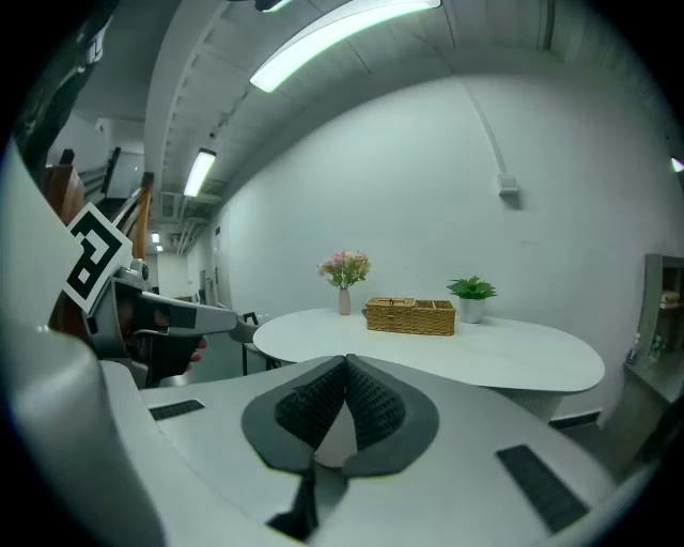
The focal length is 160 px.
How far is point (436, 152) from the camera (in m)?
0.687
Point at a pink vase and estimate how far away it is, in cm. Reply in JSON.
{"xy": [345, 305], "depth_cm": 80.0}
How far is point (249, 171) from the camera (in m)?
1.897
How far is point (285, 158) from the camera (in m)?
1.400
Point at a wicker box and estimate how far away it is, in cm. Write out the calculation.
Location: (409, 316)
Edge pixels: (367, 313), (455, 318)
Span in the image = sqrt((455 - 367)^2 + (318 - 313)^2) = 88 px
Physical span ≈ 30.7 cm
Distance from the camera = focal length * physical span / span in the image = 160 * 30.7 / 88 = 55.8 cm
